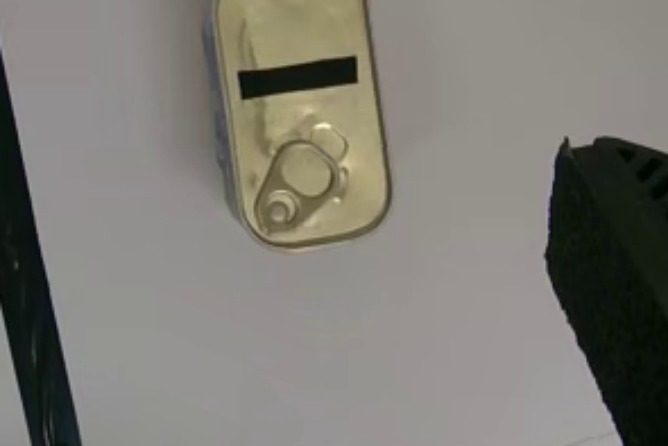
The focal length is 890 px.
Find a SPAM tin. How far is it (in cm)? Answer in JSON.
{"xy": [309, 10], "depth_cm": 31.6}
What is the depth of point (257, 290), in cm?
35.2
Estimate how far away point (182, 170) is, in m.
0.347
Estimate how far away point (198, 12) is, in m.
0.353
